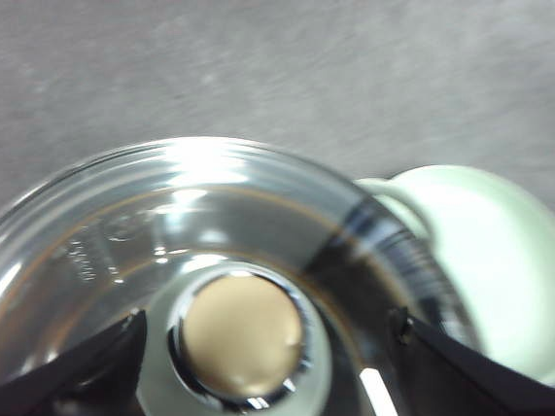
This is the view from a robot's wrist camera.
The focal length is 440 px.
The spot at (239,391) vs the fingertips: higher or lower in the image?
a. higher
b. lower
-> b
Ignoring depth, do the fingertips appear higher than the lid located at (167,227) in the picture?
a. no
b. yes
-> a
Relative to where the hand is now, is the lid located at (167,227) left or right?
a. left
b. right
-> a
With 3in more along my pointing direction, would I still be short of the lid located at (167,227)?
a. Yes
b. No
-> a
